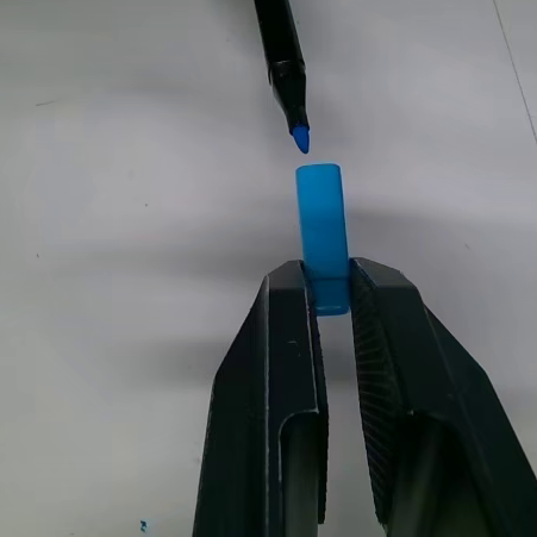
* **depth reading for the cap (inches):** 3.9
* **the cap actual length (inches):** 1.3
